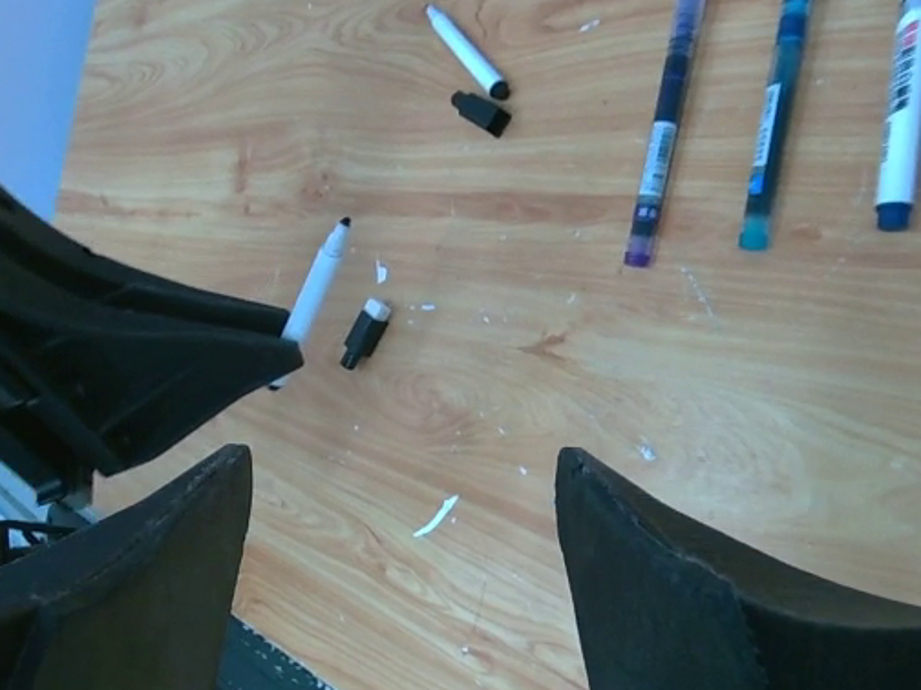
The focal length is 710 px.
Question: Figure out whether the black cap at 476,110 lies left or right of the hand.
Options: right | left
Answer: right

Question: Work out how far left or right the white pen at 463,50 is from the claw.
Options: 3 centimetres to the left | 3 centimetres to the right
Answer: 3 centimetres to the right

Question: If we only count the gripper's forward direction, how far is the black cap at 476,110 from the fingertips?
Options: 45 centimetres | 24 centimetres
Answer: 24 centimetres

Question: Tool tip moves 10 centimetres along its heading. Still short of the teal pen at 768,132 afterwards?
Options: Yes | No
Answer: Yes

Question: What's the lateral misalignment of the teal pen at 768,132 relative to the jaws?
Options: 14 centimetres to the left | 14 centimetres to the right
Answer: 14 centimetres to the right

